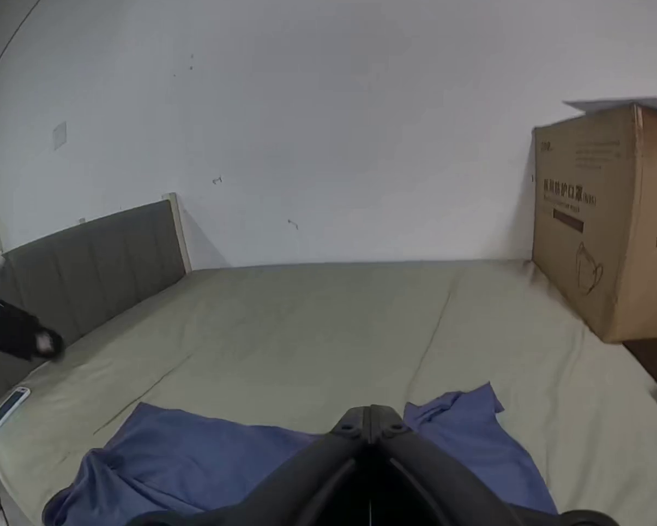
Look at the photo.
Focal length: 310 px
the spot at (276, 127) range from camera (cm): 112.7
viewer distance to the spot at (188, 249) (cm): 141.8
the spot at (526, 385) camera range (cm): 40.8
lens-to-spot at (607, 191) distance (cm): 45.5
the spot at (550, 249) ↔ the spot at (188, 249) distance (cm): 150.0
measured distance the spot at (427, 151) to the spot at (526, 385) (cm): 83.8
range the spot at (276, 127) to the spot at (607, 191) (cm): 109.2
